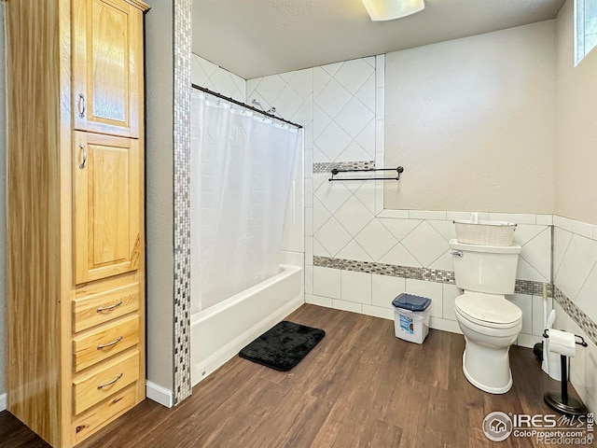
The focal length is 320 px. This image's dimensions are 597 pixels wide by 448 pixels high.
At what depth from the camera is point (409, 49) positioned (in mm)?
2674

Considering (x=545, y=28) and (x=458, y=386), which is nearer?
(x=458, y=386)

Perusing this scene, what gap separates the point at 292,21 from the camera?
2.25 meters

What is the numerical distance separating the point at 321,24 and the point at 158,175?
1620mm

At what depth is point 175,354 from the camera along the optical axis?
5.47 ft

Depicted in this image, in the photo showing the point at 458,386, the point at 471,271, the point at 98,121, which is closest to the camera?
the point at 98,121

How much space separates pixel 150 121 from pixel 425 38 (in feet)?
7.06

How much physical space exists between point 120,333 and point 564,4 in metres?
3.22

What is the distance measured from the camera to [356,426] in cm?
157

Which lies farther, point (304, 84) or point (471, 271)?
point (304, 84)

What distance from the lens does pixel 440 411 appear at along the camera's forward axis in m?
1.67

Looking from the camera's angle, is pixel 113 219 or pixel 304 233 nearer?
pixel 113 219

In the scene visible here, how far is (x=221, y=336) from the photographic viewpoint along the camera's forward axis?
6.93 ft

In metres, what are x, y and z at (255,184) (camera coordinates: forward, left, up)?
(2.54, 0.35, 0.32)

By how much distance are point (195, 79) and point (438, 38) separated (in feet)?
6.68

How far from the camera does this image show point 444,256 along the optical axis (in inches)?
103

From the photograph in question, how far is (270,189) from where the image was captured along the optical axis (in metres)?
2.73

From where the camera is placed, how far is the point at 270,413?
1649mm

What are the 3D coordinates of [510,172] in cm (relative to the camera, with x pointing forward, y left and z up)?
(237, -158, 39)

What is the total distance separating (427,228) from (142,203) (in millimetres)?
2156

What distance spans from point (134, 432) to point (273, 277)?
1.56 m

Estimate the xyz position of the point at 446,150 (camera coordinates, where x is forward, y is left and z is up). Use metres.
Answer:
(2.57, -1.19, 0.59)

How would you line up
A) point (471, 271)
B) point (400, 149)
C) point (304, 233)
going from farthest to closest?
1. point (304, 233)
2. point (400, 149)
3. point (471, 271)
